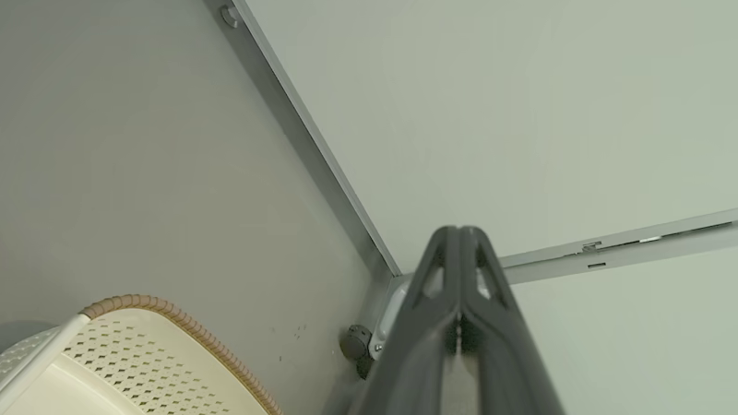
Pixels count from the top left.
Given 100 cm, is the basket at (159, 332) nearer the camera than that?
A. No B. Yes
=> B
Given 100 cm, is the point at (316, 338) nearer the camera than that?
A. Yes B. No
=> A
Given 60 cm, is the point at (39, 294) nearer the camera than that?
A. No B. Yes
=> B
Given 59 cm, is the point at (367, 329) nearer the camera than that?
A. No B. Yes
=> A
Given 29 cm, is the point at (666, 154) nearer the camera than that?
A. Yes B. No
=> B
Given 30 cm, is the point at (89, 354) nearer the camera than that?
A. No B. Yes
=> A
